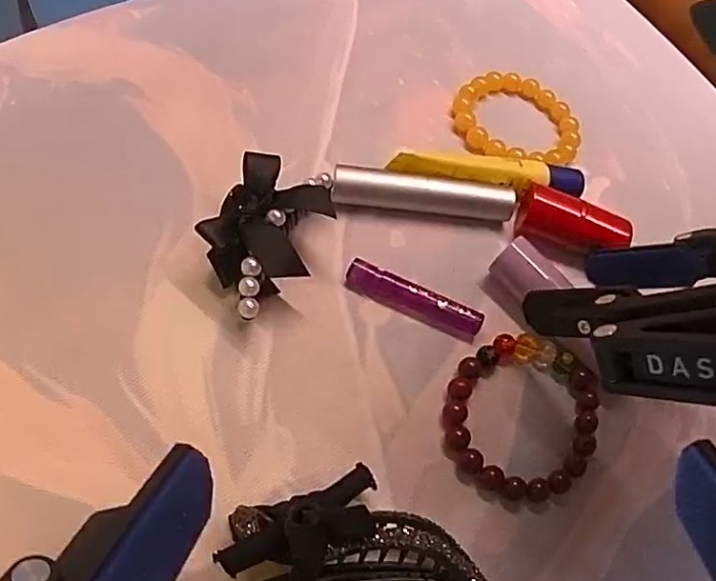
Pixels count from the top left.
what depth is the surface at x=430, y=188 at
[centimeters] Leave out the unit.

26.0

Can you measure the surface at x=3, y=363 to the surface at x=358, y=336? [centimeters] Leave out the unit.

14.8

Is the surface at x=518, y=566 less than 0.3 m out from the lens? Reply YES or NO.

YES

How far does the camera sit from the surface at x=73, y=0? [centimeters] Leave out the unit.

61.3

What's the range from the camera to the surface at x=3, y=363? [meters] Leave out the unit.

0.204

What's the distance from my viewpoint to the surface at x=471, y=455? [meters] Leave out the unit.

0.211

